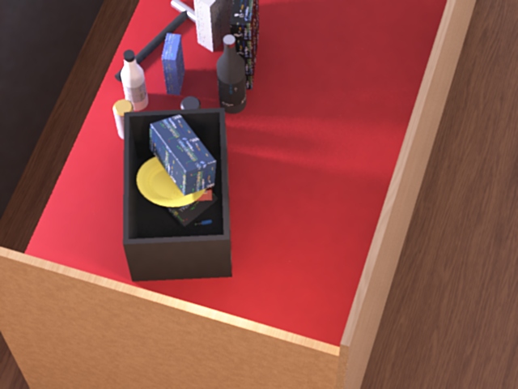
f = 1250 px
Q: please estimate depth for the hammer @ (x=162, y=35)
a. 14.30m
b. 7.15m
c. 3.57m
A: c
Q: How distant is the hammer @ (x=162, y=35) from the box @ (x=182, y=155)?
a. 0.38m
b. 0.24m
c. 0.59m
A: c
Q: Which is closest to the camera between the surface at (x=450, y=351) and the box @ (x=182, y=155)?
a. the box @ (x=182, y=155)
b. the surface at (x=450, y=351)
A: a
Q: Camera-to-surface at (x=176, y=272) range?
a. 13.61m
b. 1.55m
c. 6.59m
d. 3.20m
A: d
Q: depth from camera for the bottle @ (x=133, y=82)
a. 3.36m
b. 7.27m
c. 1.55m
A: a
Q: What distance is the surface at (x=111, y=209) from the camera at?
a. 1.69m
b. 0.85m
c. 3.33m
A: c
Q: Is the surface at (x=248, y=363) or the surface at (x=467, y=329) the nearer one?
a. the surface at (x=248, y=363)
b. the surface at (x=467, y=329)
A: a
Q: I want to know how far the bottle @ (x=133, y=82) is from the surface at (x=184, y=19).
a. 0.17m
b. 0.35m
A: b
